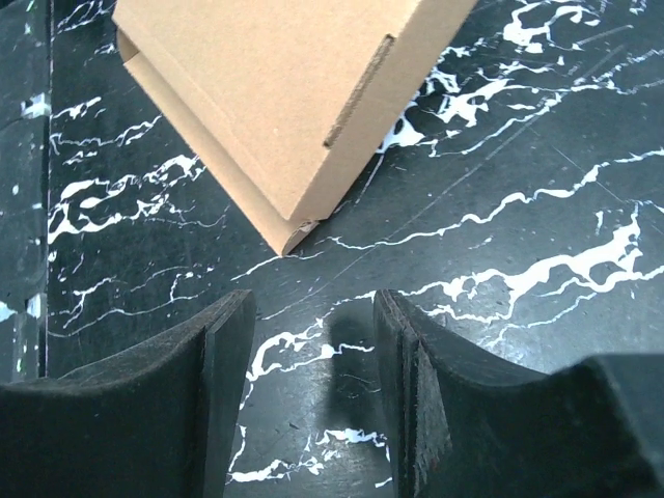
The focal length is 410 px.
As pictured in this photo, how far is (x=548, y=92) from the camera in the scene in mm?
208

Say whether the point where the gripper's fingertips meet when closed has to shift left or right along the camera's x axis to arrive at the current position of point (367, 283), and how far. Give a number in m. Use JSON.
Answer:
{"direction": "right", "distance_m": 0.026}

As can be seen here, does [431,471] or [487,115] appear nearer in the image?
[431,471]

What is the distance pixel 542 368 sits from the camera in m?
0.178

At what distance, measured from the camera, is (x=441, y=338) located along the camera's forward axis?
95mm

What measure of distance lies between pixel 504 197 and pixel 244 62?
0.468 feet

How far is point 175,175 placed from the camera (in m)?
0.255

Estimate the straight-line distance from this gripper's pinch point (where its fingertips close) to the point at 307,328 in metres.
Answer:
0.064

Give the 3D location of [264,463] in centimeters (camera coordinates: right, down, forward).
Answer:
(-3.4, 10.3, 19.8)

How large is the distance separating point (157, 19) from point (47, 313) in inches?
7.56

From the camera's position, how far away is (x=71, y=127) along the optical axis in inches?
11.47

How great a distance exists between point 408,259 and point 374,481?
4.11 inches

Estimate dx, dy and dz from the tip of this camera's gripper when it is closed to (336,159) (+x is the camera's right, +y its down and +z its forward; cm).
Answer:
(1.0, -5.8, 3.0)

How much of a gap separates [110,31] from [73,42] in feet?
0.114

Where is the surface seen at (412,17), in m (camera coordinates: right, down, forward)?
(0.029, -0.084, 0.145)

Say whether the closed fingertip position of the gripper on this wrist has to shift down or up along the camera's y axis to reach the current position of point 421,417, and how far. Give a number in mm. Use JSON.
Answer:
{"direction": "down", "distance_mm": 20}

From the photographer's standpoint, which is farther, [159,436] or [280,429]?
[280,429]

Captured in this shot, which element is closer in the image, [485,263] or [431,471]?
[431,471]

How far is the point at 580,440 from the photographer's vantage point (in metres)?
0.039

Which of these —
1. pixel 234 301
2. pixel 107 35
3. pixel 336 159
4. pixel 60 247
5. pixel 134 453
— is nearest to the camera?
pixel 134 453

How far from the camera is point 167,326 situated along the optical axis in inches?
9.07

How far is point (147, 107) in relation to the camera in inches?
10.89

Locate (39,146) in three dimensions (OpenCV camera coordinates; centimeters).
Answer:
(-21.5, -7.8, 29.7)

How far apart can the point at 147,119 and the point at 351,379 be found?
0.216 metres

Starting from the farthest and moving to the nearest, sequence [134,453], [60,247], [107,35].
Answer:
1. [107,35]
2. [60,247]
3. [134,453]

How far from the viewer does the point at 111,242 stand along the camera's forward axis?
0.255 m

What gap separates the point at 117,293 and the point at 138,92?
0.462 ft
